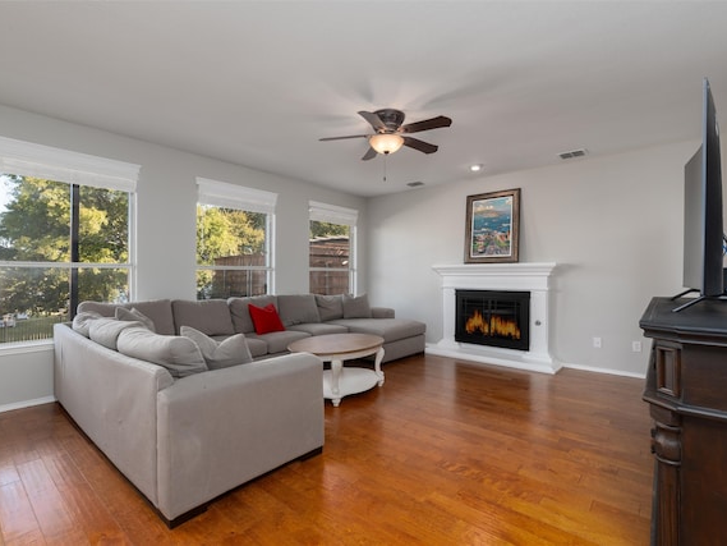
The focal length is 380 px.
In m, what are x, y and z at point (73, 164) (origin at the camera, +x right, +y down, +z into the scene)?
(-2.74, -1.02, 3.49)

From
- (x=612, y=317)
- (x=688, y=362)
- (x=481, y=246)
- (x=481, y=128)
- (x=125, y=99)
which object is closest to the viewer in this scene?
(x=688, y=362)

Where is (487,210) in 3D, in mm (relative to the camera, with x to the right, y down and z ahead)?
(1733, -877, 5341)

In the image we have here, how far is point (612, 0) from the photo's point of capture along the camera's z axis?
195 cm

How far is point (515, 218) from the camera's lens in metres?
5.07

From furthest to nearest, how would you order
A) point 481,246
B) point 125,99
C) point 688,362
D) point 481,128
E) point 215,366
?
1. point 481,246
2. point 481,128
3. point 125,99
4. point 215,366
5. point 688,362

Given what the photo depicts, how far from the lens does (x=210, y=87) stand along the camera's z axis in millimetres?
2816

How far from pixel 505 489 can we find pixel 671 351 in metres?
1.37

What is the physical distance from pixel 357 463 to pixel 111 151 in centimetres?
374

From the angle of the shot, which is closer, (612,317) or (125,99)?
(125,99)

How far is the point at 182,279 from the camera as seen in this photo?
432 centimetres

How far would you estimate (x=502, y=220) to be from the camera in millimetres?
5200

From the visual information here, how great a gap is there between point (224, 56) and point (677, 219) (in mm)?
4635

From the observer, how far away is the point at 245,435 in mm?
2000

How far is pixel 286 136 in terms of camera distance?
3805 millimetres

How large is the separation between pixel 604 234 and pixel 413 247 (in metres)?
2.66

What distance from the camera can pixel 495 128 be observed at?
11.9 feet

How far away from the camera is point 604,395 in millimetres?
3663

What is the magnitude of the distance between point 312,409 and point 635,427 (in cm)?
247

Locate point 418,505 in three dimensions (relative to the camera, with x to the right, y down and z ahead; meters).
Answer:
(0.28, 1.18, 1.93)

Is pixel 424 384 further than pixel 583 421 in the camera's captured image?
Yes

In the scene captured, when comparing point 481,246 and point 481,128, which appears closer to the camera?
point 481,128

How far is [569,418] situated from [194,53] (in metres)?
3.83
